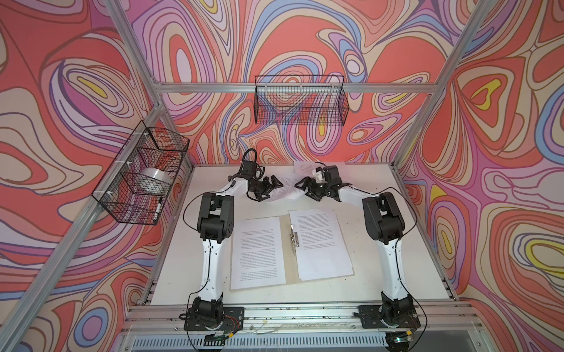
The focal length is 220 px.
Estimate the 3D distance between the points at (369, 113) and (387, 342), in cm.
93.6
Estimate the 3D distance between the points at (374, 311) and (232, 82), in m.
1.053
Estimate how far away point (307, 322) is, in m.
0.745
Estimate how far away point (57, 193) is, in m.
0.530
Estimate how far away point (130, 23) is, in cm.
74.6
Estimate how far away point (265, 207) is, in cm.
107.2
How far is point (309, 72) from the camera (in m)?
0.911
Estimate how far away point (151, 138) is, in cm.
85.7
